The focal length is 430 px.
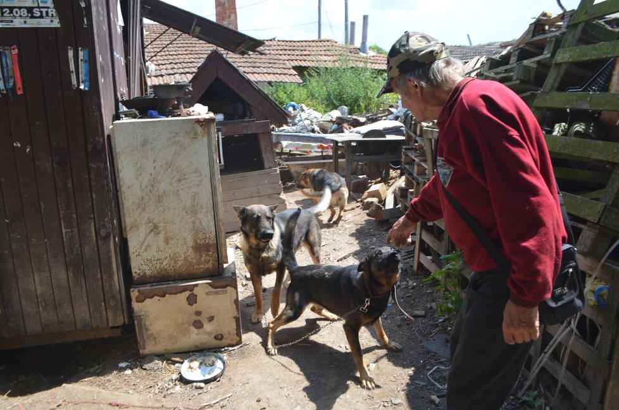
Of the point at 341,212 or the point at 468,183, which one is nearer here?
the point at 468,183

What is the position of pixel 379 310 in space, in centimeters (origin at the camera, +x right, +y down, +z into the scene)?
(62, 94, 385)

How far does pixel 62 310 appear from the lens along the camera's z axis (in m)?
3.92

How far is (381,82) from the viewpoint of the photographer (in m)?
18.7

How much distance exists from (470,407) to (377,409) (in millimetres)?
1507

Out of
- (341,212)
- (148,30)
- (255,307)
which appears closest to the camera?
(255,307)

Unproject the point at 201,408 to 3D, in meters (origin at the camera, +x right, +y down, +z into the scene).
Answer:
(-0.86, 1.63, 3.47)

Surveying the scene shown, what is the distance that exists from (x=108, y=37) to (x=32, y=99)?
120cm

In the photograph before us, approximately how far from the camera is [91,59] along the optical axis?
3.54m

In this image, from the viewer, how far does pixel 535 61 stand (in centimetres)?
486

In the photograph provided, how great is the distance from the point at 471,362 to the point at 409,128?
556cm

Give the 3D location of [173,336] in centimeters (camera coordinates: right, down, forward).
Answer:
(-128, 124, 409)

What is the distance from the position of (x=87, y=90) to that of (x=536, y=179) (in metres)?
3.39

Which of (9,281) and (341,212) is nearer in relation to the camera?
(9,281)

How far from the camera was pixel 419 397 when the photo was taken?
3.53 meters

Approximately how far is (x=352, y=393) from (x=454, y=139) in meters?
2.61

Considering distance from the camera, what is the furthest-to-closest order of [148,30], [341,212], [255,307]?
[148,30] → [341,212] → [255,307]

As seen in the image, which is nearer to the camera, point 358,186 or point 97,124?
point 97,124

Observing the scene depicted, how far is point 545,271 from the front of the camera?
165 cm

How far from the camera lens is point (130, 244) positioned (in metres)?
3.90

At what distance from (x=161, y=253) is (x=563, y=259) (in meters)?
3.23

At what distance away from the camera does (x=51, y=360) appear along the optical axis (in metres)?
4.35

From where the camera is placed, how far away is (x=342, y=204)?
896cm
